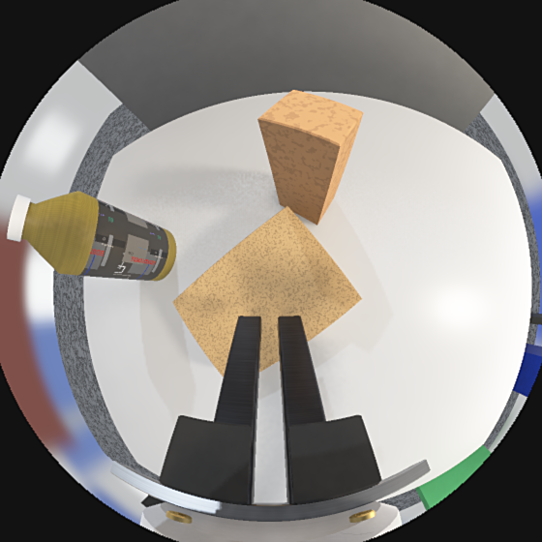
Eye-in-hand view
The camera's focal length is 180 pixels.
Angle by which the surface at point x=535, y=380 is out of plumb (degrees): 0°
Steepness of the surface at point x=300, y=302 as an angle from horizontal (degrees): 0°
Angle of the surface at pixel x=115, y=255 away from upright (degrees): 0°
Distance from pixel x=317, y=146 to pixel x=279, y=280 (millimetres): 95 millimetres
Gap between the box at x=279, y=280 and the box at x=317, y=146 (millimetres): 9 millimetres
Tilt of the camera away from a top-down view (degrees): 10°
